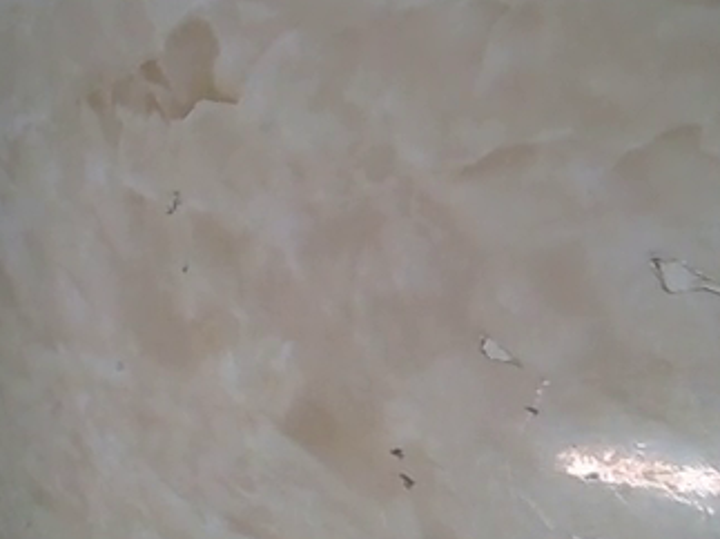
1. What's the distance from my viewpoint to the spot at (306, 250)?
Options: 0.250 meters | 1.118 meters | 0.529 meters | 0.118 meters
0.250 meters
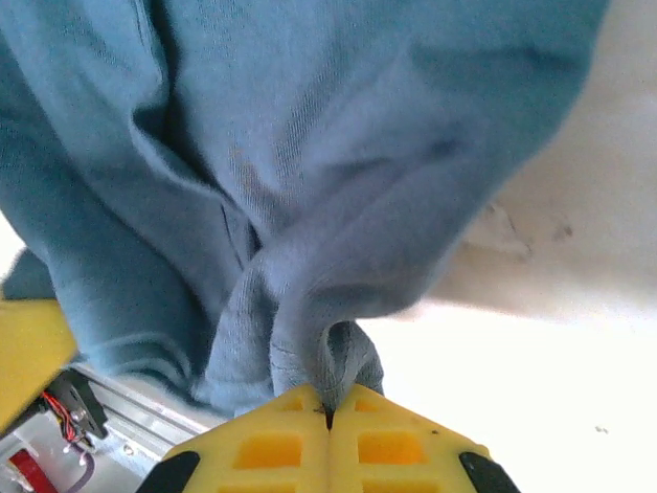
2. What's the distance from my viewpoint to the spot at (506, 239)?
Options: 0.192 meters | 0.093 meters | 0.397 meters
0.093 meters
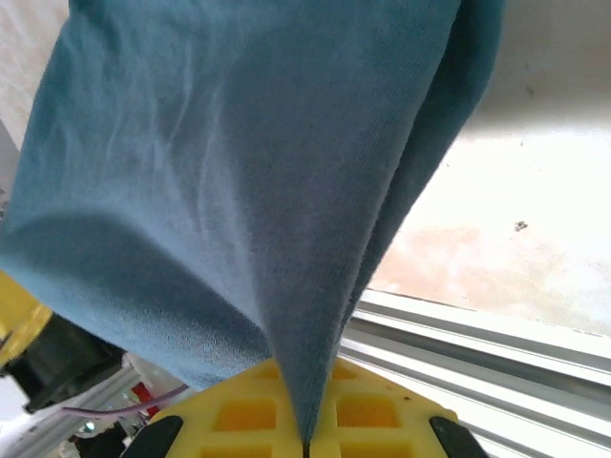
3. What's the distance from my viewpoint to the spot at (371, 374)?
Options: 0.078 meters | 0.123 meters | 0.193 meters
0.078 meters
